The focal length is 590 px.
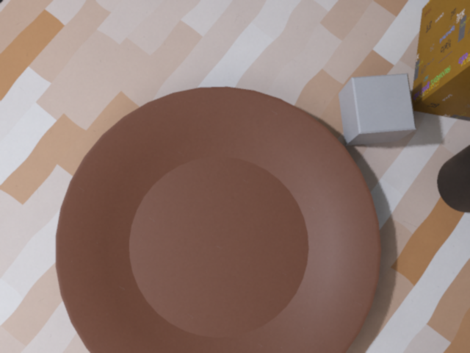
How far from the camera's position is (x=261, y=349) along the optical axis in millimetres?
451

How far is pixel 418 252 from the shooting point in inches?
18.92

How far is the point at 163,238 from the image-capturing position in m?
0.465

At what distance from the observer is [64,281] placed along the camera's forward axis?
0.436 meters

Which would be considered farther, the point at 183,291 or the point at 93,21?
the point at 93,21

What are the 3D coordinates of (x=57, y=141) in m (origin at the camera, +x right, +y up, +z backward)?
(-0.143, 0.028, -0.475)

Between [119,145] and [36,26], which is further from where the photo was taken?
[36,26]

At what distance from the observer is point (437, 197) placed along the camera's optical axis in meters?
0.489

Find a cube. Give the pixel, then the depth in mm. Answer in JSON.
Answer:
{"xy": [377, 109], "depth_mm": 451}

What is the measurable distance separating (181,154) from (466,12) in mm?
235

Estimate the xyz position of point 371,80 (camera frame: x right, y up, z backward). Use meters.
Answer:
(0.105, 0.074, -0.454)

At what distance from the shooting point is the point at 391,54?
1.661ft

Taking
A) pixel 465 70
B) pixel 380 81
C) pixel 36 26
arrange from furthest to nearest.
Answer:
pixel 36 26, pixel 380 81, pixel 465 70

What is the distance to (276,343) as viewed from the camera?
45.3 cm

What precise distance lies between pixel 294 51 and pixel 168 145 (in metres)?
0.135

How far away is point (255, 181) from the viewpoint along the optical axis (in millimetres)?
477

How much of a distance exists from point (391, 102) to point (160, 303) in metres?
0.235

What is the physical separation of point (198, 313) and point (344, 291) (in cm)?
11.4
